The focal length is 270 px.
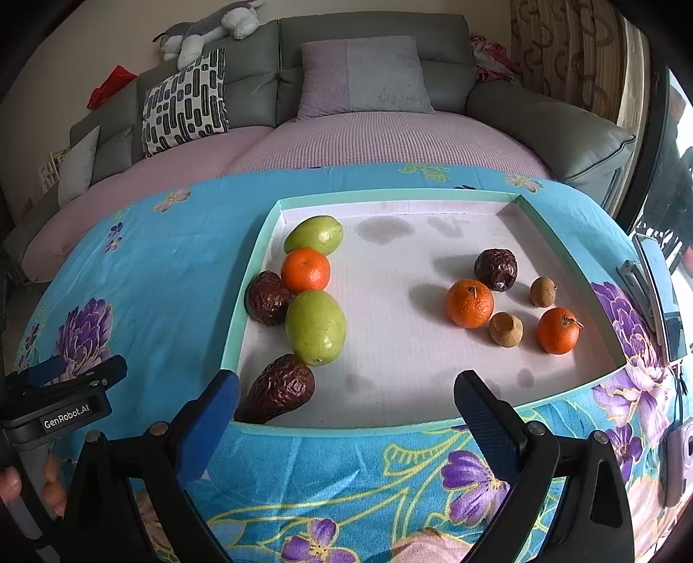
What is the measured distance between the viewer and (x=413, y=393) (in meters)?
0.16

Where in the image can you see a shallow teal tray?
(249,277)

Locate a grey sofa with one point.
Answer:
[372,24]

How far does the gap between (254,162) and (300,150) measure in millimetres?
100

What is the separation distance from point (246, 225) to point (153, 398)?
8.69 inches

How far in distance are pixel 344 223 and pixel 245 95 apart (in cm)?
90.2

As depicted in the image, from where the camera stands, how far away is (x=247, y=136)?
704mm

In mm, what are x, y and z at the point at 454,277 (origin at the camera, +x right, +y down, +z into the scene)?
(93, -18, 214)

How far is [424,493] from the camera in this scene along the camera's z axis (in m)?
0.12

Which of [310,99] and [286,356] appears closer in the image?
[286,356]

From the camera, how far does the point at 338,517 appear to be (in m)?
0.11

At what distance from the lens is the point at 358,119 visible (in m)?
0.56

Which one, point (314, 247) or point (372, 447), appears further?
point (314, 247)

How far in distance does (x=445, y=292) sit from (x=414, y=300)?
0.091 feet

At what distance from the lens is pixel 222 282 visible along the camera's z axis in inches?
9.32

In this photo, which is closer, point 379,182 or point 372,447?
point 372,447

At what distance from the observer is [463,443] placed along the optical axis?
5.18 inches

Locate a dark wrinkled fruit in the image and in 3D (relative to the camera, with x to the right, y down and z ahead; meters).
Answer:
(496,269), at (0.115, -0.022, 0.178)

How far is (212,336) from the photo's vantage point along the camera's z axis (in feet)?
0.64

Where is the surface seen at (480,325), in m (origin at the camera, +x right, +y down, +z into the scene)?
(0.094, 0.019, 0.167)
